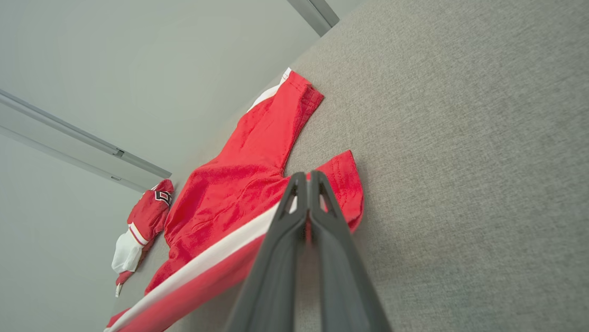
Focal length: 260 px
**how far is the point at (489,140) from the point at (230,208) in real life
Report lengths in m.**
0.243 meters

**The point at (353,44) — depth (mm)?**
295 millimeters

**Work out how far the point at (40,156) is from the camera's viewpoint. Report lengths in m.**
0.918 meters

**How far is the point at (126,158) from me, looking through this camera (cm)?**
111.9 centimeters

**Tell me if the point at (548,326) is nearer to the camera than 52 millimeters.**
No

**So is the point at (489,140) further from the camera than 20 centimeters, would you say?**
No

